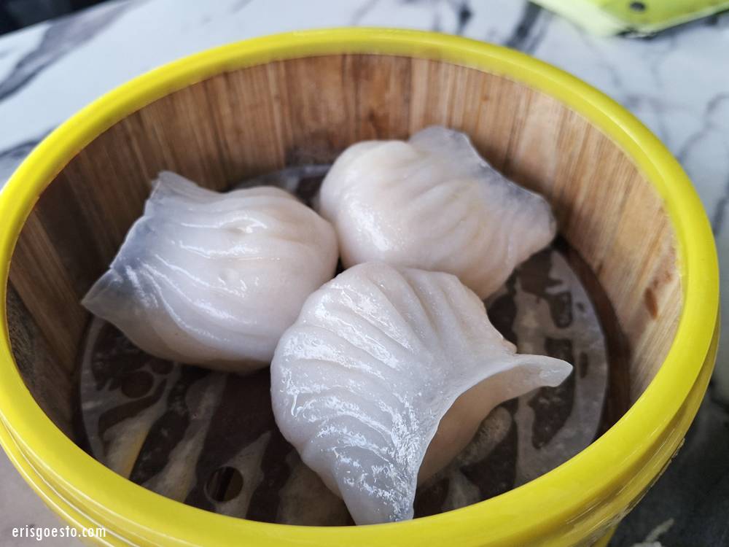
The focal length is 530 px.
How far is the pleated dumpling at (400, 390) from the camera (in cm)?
12.0
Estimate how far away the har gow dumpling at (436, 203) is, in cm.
15.3
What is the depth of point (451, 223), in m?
0.138
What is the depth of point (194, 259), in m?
0.127
